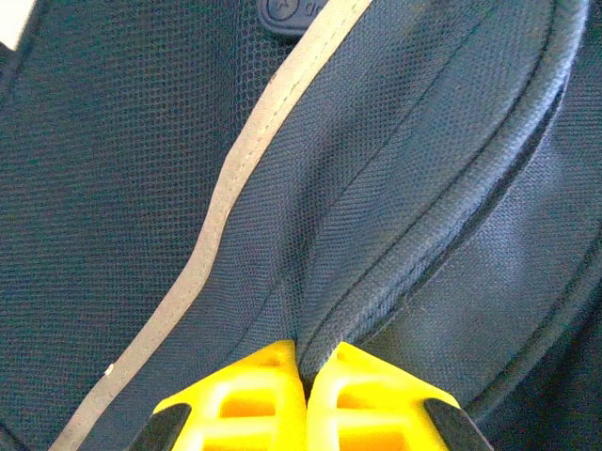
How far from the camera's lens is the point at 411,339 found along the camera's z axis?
0.100 meters

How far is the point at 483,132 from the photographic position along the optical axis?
0.074 meters

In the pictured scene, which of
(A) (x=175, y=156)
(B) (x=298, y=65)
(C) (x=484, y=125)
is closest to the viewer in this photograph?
(C) (x=484, y=125)

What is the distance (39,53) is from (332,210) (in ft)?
0.395

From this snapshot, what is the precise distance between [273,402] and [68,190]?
0.114 m

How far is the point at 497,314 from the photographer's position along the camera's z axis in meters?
0.106

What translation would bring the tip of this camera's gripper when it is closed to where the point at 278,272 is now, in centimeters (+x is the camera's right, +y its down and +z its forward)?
(-0.8, -2.1, 1.1)

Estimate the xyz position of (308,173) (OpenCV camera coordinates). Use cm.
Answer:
(0.2, -1.4, 10.1)

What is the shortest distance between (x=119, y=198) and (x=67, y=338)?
6.3 cm

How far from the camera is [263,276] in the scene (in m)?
0.107

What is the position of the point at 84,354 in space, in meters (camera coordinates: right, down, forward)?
(-0.085, 0.051, 0.143)

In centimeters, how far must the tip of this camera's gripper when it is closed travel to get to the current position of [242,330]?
2.7

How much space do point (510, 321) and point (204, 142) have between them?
0.108m

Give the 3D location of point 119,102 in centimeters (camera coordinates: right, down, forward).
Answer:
(-6.3, -4.1, 12.6)

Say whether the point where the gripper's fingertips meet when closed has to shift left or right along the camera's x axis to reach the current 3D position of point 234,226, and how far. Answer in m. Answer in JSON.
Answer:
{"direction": "left", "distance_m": 0.022}

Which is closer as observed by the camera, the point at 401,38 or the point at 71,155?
the point at 401,38

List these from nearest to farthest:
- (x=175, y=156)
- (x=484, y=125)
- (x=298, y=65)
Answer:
(x=484, y=125) → (x=298, y=65) → (x=175, y=156)

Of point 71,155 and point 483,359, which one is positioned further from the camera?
point 71,155

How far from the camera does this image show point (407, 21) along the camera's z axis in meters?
0.091

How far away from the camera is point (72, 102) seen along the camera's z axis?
130 mm

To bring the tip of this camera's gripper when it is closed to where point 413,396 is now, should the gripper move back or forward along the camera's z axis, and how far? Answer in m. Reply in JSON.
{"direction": "back", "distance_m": 0.028}

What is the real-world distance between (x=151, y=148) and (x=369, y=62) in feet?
0.246

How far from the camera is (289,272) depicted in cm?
10.3

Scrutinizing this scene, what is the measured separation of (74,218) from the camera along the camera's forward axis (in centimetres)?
13.6

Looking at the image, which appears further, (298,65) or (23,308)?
(23,308)

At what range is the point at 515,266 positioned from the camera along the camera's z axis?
0.106 m

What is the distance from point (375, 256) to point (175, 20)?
9.8 centimetres
